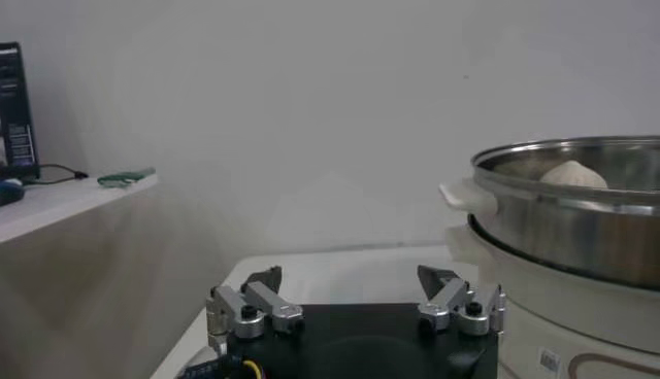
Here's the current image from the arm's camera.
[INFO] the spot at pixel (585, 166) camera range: 0.451 m.
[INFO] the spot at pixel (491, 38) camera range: 0.594 m.
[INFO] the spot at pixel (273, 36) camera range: 0.627 m.
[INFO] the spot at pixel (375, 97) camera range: 0.638 m.
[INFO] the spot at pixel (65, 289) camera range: 0.810 m.
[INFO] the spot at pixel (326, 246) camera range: 0.721 m.
